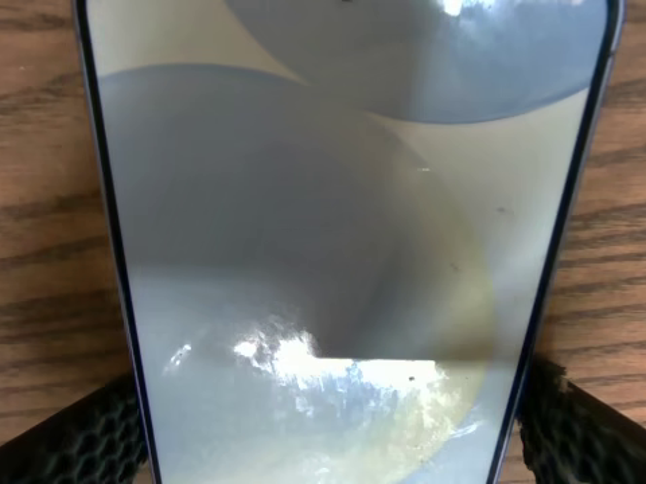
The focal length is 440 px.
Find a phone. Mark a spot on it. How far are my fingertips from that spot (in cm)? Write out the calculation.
Where the fingertips would meet: at (317, 397), depth ≈ 9.5 cm
Phone: at (342, 139), depth ≈ 6.6 cm
Forward = object depth - fingertip depth = 6.6 - 9.5 = -2.9 cm
Right of the fingertips ≈ 0.4 cm
Down from the fingertips ≈ -4.9 cm
Straight-line distance = √(forward² + right² + down²) = √((-2.9)² + 0.4² + (-4.9)²) = 5.7 cm
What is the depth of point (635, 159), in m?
0.075
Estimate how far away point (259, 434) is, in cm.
9.0
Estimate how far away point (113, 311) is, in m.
0.088
